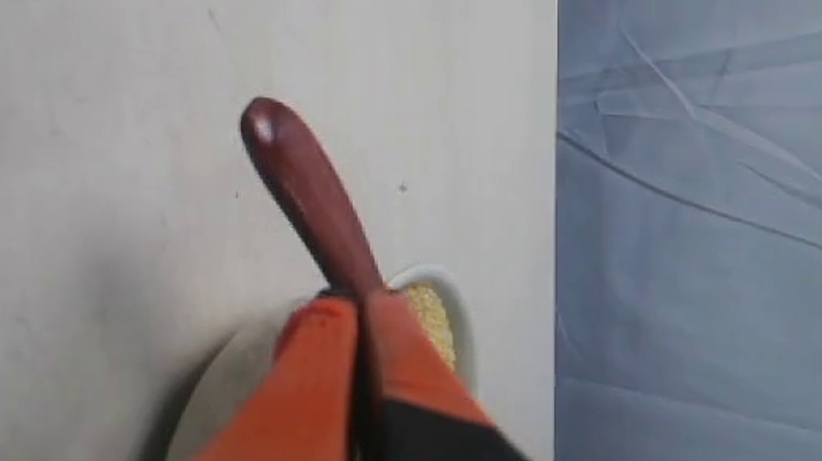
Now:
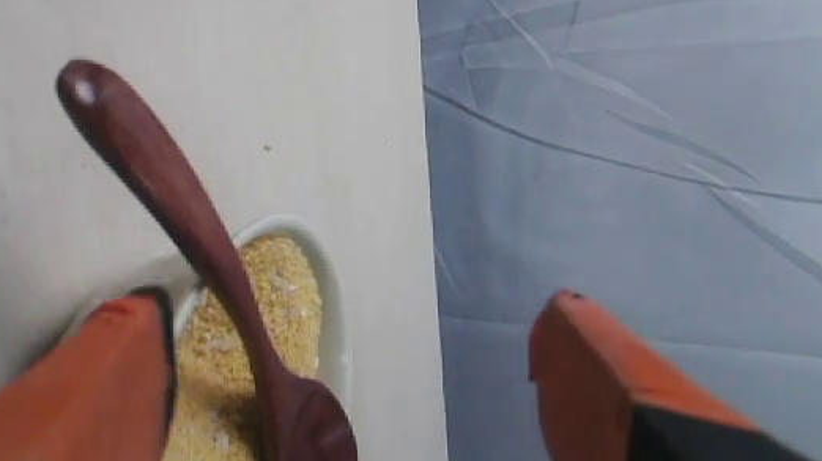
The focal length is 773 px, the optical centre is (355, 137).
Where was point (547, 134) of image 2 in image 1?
[685, 189]
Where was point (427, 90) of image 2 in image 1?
[559, 136]
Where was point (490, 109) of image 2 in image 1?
[623, 158]
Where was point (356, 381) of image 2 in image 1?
hidden
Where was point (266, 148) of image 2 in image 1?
[402, 188]
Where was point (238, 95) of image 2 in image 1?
[382, 132]
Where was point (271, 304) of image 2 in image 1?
hidden
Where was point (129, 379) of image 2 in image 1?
on the gripper
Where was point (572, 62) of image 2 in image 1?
[719, 114]
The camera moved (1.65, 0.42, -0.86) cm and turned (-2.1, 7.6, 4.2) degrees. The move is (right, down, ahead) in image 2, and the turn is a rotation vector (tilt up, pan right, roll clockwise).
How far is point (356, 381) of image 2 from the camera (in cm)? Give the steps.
In image 1: hidden, so can't triangulate
Depth: about 43.1 cm
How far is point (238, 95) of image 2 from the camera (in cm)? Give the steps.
In image 1: (382, 132)
Lens distortion: small
With the camera's turn undone = (382, 132) rotated by (2.1, -7.6, -4.2) degrees = (278, 105)
Parallax in x = 278 - 238 = 40 px
Pixels from centre = 278 - 355 = -77 px
Depth = (focal length * move right - pixels from centre * move ahead) / parallax = (773 * 1.65 - (-77) * (-0.86)) / 40 = (1275.45 - 66.22) / 40 = 1209.23 / 40 = 30.2 cm
